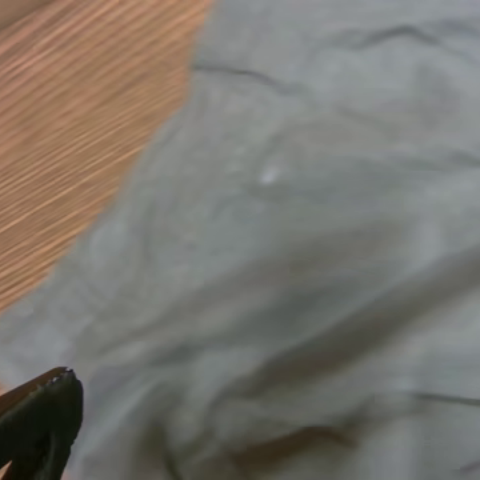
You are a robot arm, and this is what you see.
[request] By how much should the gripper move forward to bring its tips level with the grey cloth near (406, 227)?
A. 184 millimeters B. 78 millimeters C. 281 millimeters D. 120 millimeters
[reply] D. 120 millimeters
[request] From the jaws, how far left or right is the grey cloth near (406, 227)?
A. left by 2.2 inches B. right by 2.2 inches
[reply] B. right by 2.2 inches
